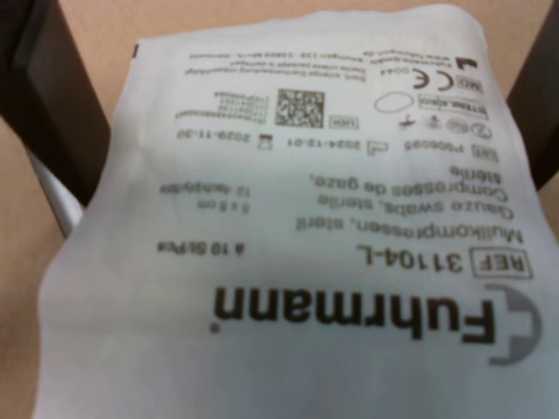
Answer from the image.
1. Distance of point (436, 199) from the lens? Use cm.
8 cm
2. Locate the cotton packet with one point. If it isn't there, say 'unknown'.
(306, 236)
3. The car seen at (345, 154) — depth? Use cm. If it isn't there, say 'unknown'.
unknown
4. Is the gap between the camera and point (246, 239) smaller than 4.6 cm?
no
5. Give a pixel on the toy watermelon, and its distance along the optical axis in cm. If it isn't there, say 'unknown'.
unknown
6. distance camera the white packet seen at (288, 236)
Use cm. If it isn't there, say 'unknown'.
7 cm
